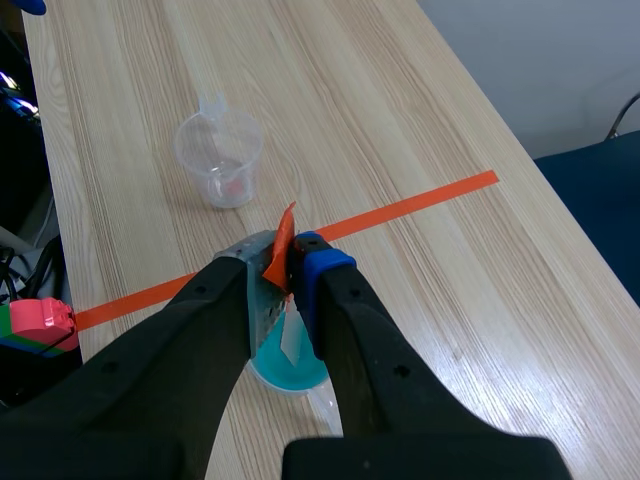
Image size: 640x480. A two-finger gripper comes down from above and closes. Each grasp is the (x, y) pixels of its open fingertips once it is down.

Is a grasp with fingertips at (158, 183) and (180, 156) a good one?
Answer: No

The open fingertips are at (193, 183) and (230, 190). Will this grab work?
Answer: No

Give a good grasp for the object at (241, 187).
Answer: [[201, 201], [221, 172]]

